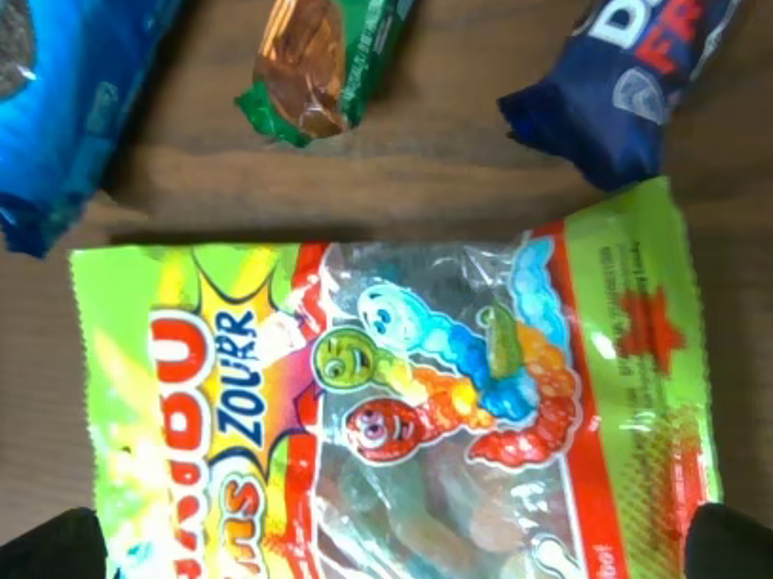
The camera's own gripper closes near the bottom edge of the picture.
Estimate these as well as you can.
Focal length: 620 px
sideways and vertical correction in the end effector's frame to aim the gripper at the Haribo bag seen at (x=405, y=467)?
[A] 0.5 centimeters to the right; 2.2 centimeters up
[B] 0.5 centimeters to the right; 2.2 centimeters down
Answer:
B
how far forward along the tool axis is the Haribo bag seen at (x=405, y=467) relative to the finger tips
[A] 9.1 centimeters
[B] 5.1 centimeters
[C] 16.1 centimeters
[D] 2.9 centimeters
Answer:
B
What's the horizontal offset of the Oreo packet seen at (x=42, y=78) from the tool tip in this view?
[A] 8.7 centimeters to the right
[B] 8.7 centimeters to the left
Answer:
B
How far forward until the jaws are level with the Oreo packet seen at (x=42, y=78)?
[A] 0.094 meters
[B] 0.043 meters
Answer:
A
